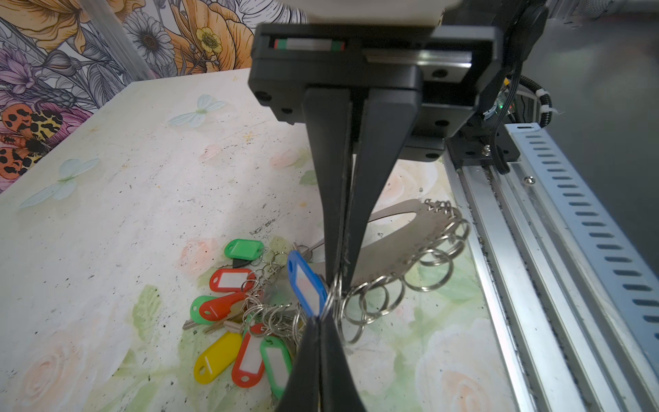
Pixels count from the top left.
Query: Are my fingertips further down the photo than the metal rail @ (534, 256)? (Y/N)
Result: Y
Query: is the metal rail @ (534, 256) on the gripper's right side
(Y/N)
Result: Y
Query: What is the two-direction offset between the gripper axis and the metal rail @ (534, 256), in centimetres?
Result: right: 19.3 and down: 4.9
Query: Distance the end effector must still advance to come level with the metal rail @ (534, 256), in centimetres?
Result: 9.9
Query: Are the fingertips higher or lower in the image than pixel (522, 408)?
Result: higher
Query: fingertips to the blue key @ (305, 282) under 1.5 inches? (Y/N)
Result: Y
